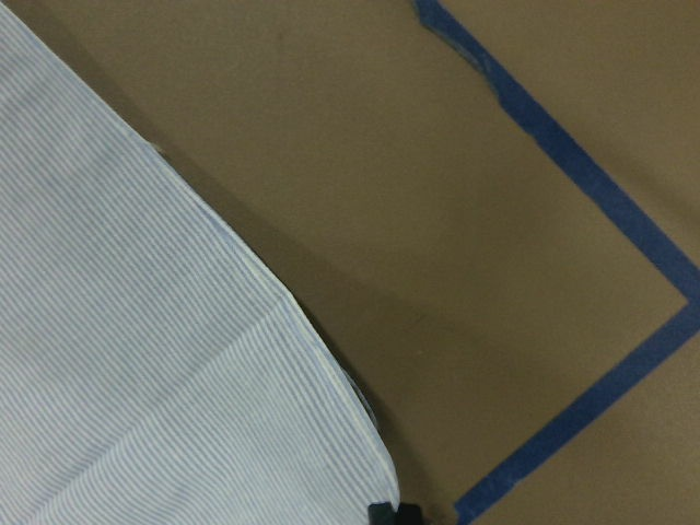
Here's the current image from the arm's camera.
Operator: Is pixel <571, 177> more distant from the camera than 10 cm? Reply YES or NO.
Robot: YES.
Operator: Distance of pixel <112, 459> from the lens? Use a full sentence.
Robot: The camera sees pixel <112, 459> at a depth of 20.1 cm.
Operator: Give me the range from the camera to pixel <392, 213>. Use a full sentence.
Robot: The estimated depth of pixel <392, 213> from the camera is 18.7 cm.
Operator: What's the distance to pixel <398, 206> from the camera position? Use a full sentence.
Robot: Measured from the camera, pixel <398, 206> is 18.7 cm away.
Operator: How far is pixel <291, 286> located from pixel <499, 471>? Use a full sentence.
Robot: Measured point to point, pixel <291, 286> and pixel <499, 471> are 10.5 cm apart.
Operator: In this photo, does pixel <499, 471> lie less than 9.1 cm from the point the shot was taken from? Reply YES or NO.
Robot: NO.
